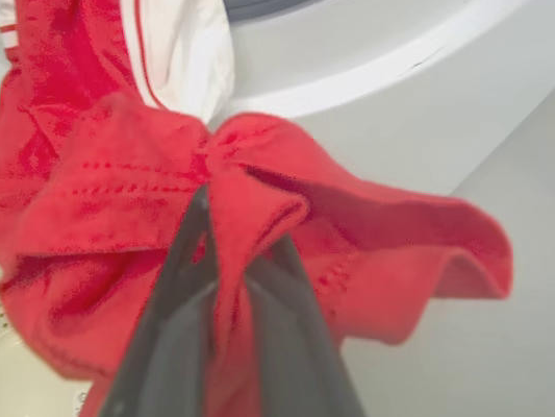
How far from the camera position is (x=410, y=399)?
0.578 metres

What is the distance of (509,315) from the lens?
67.9 centimetres

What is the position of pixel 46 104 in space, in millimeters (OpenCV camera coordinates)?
(-124, -55, 264)

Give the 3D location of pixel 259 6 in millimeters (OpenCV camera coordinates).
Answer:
(-11, -130, 320)

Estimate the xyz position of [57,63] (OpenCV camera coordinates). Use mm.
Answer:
(-118, -78, 262)

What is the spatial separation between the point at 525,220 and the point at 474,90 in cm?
47.9

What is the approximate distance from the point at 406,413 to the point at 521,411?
0.145 metres

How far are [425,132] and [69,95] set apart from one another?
273 millimetres

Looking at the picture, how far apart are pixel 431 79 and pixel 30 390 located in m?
0.437

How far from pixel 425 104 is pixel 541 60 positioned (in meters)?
0.082

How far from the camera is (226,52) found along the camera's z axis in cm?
31.7

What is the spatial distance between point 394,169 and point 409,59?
11.9 cm

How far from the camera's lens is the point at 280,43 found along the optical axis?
349 mm

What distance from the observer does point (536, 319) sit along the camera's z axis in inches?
27.10

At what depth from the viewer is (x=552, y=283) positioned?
731 millimetres

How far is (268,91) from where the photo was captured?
1.255 ft

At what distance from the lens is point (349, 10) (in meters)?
0.331

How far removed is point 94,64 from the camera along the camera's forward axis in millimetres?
274
